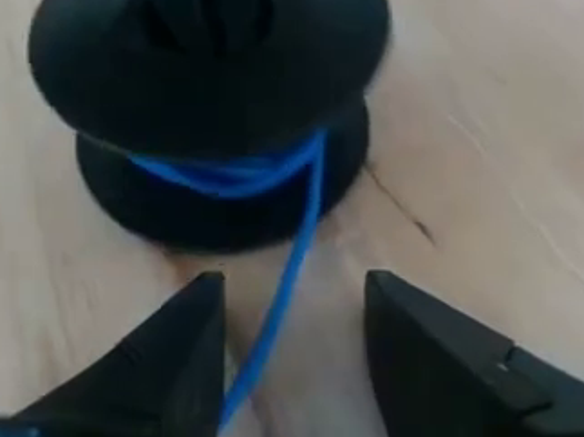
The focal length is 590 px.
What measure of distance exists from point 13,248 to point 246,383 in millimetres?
57

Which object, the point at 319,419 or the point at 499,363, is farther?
the point at 319,419

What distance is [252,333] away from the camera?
0.362 feet

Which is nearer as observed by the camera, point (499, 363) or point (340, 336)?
point (499, 363)

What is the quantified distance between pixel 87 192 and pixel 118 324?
0.032 m

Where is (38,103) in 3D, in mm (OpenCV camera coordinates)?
(-62, -28, 139)

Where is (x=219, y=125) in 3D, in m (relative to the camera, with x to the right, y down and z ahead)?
(-0.012, -0.016, 0.098)

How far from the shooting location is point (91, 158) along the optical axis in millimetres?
126

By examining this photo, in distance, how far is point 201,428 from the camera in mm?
75

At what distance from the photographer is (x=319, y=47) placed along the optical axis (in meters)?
0.105

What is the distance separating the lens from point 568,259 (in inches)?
4.69

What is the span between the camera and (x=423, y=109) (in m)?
0.138

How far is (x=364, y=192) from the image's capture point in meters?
0.126

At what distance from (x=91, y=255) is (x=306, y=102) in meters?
0.054

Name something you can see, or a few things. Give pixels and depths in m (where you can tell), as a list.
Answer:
- black spool [210,47]: 0.104 m
- thin blue wire [288,282]

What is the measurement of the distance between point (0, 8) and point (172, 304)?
0.120m

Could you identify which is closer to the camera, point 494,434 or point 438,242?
point 494,434

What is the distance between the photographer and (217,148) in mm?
96
